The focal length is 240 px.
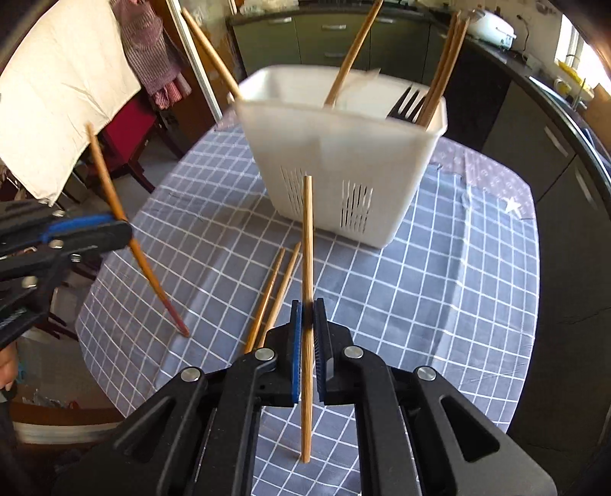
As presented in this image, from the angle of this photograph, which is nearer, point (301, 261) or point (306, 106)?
point (306, 106)

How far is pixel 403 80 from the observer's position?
1.251 meters

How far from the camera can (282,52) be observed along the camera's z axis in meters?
1.142

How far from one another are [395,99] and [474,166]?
244 mm

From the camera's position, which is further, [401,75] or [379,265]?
[401,75]

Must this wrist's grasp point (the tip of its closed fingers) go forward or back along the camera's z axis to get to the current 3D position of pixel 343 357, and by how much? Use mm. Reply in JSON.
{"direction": "back", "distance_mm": 52}

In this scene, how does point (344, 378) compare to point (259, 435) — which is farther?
point (259, 435)

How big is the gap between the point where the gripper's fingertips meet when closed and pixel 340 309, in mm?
100

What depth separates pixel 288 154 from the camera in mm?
164

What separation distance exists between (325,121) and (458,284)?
20.9 centimetres

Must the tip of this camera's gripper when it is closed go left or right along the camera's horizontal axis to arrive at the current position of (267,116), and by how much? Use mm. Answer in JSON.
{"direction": "left", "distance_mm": 25}

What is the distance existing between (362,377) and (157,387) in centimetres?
25.5

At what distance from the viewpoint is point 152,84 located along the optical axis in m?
0.745

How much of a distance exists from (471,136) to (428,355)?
1.161 meters

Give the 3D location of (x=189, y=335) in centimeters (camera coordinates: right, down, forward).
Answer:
(-12.5, 9.2, 22.4)

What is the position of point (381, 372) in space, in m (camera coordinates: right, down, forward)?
(0.025, 0.040, 0.067)

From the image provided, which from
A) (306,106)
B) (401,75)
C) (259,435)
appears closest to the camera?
(306,106)

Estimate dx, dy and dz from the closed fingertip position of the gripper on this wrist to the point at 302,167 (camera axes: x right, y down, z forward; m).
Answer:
(-0.002, -0.101, 0.043)

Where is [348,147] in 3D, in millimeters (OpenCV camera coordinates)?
(28, -65, 134)

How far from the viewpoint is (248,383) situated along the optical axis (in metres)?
0.064

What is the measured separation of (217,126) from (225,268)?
297 mm

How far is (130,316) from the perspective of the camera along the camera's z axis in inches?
9.50

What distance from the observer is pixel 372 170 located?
14.3cm

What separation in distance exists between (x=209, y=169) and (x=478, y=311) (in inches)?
16.11

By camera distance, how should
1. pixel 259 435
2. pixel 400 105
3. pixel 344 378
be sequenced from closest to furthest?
pixel 344 378 → pixel 400 105 → pixel 259 435

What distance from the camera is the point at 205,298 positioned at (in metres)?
0.241

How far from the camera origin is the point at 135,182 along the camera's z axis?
4.630 ft
